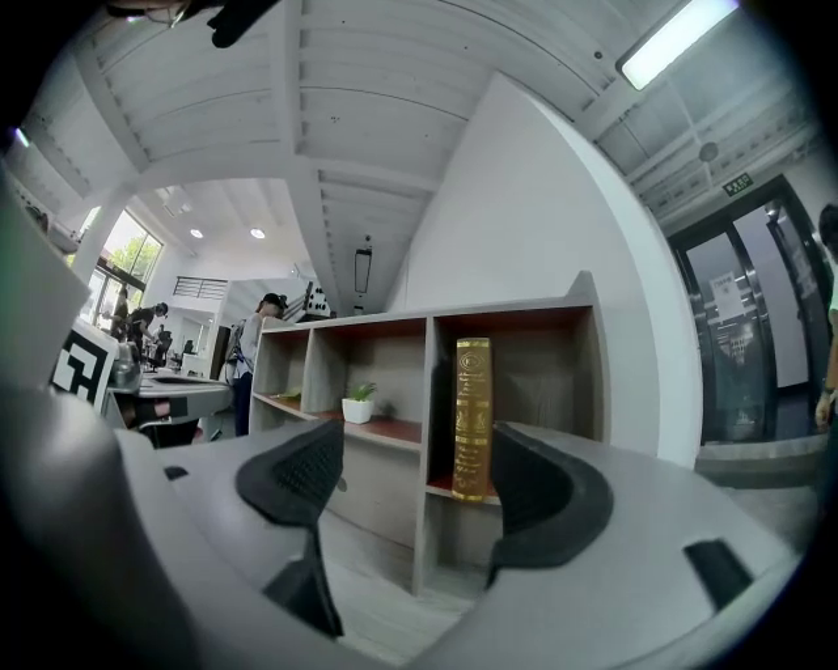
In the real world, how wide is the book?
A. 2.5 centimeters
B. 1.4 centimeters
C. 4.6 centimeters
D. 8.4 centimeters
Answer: C
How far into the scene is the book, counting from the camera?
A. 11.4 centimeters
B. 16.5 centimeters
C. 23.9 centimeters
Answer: C
